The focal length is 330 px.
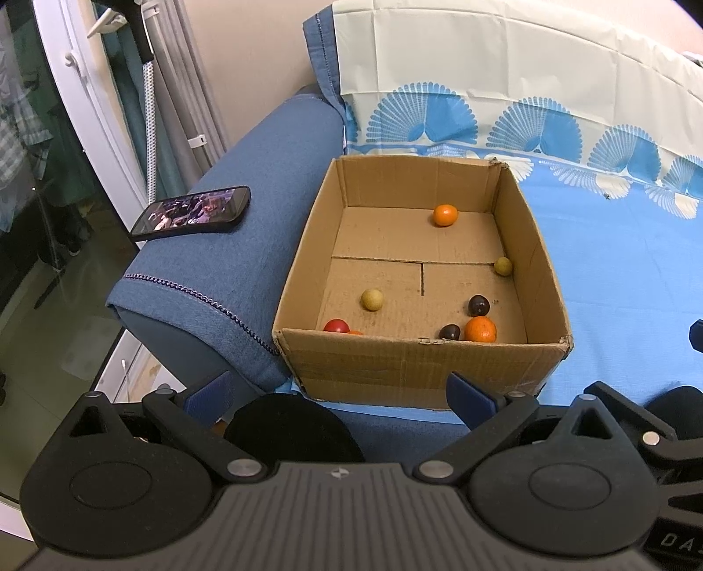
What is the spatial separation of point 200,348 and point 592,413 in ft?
1.032

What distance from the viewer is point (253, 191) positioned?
1.351 ft

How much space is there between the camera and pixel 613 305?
38.6 centimetres

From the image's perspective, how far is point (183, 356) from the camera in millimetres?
328

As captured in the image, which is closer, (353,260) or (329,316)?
(329,316)

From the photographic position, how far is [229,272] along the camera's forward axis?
1.082ft

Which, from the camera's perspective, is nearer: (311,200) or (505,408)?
(505,408)

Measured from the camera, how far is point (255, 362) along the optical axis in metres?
0.335

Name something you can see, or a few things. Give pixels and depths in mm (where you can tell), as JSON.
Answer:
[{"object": "phone", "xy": [193, 213], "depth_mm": 360}, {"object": "dark fruit", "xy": [449, 332]}, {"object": "open cardboard box", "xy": [418, 365], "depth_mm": 286}, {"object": "yellow-green fruit", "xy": [372, 300], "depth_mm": 405}, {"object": "armrest", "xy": [246, 246], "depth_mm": 356}, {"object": "red fruit", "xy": [336, 326]}]

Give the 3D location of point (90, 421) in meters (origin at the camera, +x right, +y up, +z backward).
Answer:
(-0.075, -0.038, -0.070)

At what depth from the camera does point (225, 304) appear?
312 millimetres

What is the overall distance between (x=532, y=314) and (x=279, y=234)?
0.326 meters

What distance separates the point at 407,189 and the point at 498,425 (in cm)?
49.5

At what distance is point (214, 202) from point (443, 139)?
57.9 cm

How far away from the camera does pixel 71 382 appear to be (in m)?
0.793

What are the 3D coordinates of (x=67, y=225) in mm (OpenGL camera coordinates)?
(-1442, 358, -1230)

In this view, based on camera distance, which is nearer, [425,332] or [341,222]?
[425,332]

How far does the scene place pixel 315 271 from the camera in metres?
0.412
